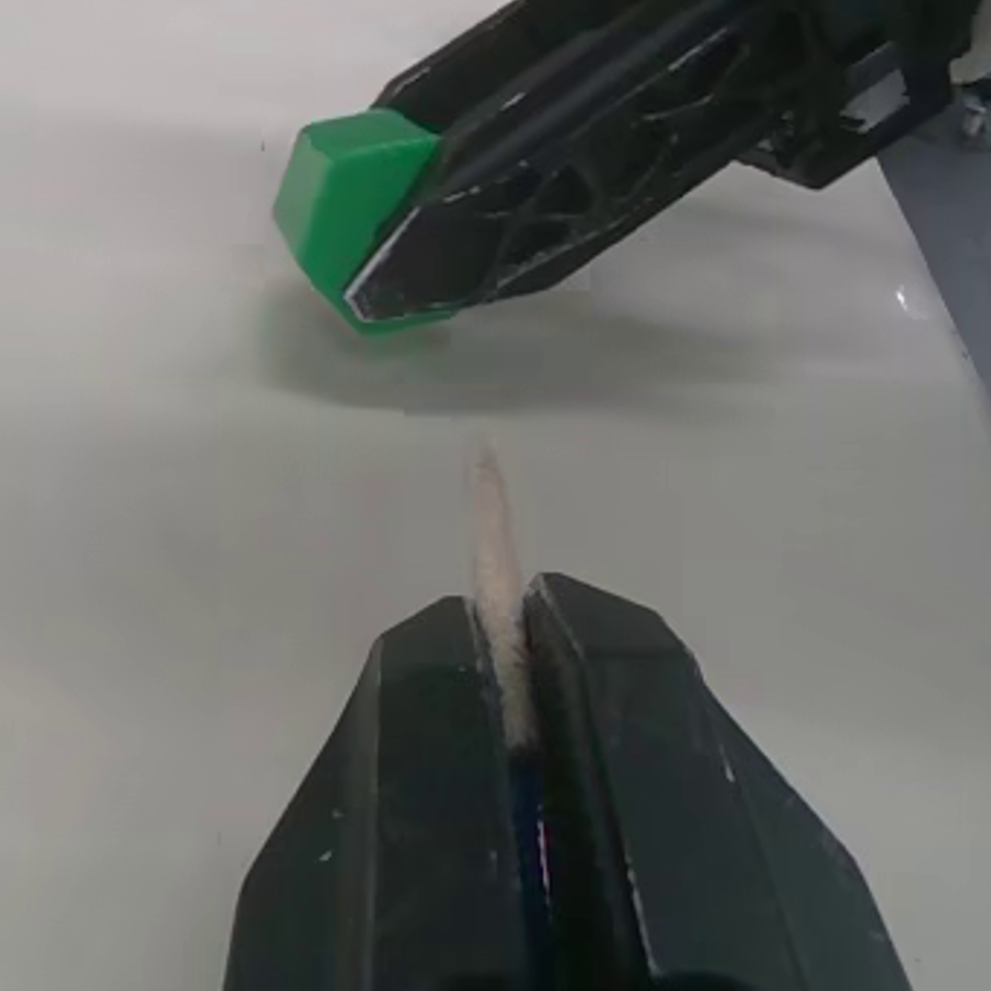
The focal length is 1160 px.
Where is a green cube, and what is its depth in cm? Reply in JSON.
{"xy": [350, 190], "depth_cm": 17.3}
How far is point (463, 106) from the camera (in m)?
0.19
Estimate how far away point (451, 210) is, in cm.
17.1
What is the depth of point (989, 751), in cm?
14.5
